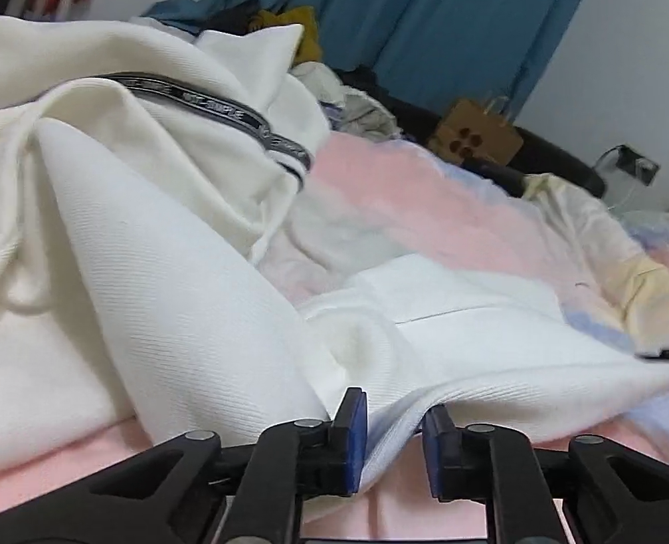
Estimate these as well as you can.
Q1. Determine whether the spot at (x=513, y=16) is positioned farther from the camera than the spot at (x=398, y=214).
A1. yes

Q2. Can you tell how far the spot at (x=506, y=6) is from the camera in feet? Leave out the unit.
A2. 5.8

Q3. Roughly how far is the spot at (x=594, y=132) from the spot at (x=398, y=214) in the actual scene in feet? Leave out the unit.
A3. 5.2

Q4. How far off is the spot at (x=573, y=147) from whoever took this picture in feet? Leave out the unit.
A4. 6.0

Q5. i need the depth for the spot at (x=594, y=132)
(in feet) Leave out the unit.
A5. 5.8

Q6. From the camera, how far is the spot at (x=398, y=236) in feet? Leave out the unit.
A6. 1.9

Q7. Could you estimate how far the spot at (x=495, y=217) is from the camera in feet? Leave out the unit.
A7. 2.5

